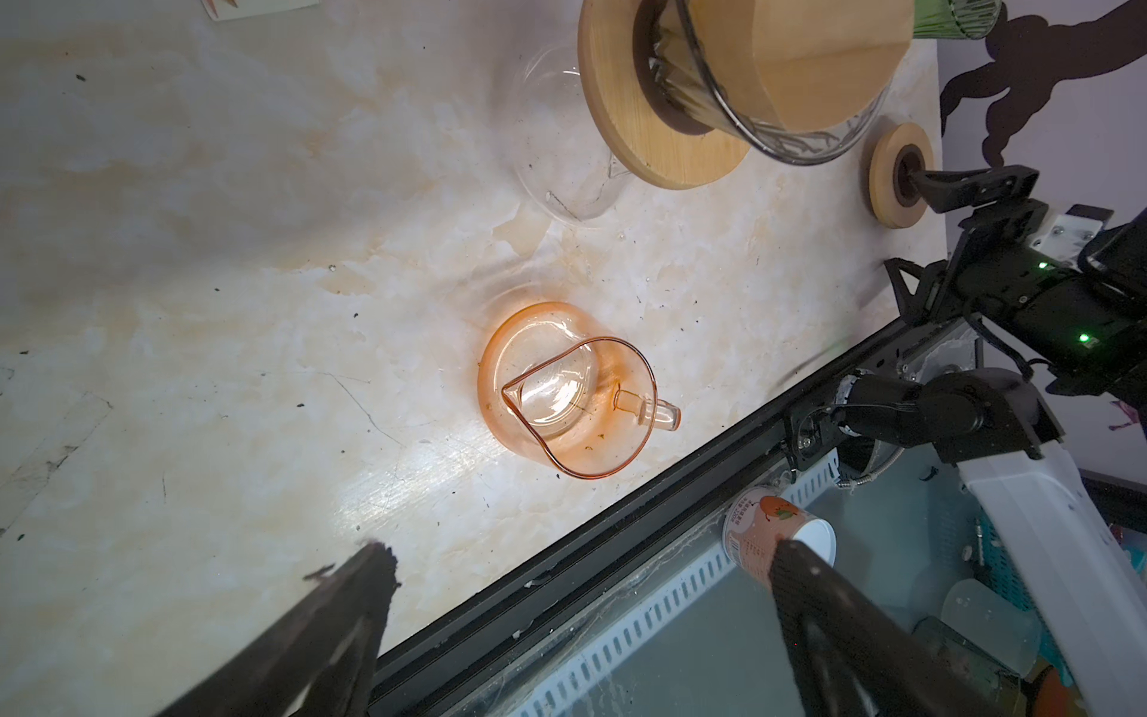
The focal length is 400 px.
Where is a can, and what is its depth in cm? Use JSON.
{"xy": [762, 518], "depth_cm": 36.3}
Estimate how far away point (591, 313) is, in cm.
30.9
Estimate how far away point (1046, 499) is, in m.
0.298
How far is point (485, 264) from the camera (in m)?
0.270
